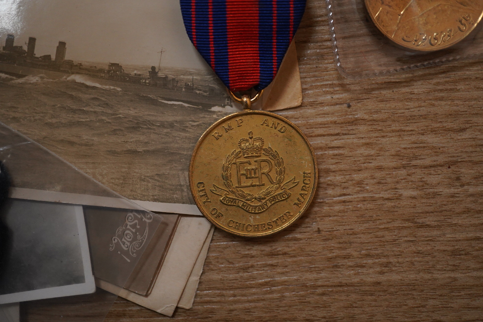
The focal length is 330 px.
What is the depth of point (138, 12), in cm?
9.4
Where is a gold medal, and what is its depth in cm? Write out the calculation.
Location: (253, 172)
Edge pixels: (250, 235), (259, 92)
Size in pixels = √((259 - 250)² + (235 - 92)²) = 143 px
True size ≈ 4.0 cm
Distance from the camera = focal length · true size / size in pixels = 330 · 4.0 / 143 = 9.2 cm
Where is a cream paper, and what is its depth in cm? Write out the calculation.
Location: (195, 275)
Edge pixels: (183, 308), (213, 226)
Size in pixels = √((213 - 183)² + (308 - 226)²) = 87 px
True size ≈ 2.5 cm
Distance from the camera = focal length · true size / size in pixels = 330 · 2.5 / 87 = 9.5 cm
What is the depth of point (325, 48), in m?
0.098
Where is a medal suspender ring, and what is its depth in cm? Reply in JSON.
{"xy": [245, 99], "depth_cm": 9.5}
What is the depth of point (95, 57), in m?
0.094
